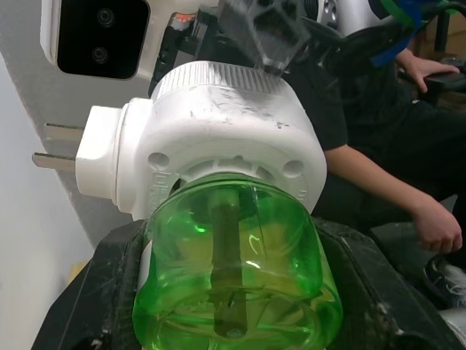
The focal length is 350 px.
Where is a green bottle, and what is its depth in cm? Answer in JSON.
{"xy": [238, 297], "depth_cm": 6.5}
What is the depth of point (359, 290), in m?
0.066
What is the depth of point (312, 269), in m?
0.068
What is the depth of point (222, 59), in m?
0.137
